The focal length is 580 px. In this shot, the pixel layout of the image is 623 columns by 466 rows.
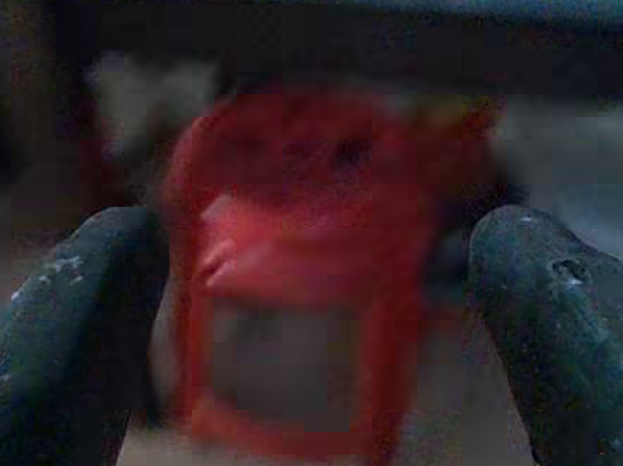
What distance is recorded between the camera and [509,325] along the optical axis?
8.8cm

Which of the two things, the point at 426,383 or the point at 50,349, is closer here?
the point at 50,349

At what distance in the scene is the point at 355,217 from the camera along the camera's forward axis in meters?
0.527

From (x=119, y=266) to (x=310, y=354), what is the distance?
87.0 centimetres

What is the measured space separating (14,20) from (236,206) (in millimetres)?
244

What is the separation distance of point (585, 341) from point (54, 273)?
0.063 meters

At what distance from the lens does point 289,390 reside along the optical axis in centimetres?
88.7

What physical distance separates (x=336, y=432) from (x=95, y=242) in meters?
0.731

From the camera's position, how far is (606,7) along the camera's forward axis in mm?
314

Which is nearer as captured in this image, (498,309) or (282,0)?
(498,309)

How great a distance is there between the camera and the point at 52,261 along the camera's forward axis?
72 millimetres

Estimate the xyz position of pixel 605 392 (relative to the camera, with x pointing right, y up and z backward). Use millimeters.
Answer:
(31, -17, -64)

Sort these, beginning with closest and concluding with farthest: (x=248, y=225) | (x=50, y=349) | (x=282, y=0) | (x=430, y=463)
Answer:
(x=50, y=349) < (x=282, y=0) < (x=248, y=225) < (x=430, y=463)

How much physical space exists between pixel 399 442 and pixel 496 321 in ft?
2.689

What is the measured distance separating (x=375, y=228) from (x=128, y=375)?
1.539 ft

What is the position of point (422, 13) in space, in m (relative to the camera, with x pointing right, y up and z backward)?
(0.066, 0.132, -0.342)

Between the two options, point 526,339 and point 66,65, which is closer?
point 526,339

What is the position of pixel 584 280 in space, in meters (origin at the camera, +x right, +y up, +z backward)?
(0.033, -0.006, -0.072)

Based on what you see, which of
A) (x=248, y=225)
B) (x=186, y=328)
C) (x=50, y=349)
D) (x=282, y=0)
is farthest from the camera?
(x=186, y=328)

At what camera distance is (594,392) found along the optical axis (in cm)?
6.6

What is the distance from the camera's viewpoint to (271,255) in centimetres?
54.6

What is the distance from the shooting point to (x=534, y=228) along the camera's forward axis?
88 millimetres

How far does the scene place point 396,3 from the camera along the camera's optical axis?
0.338 metres
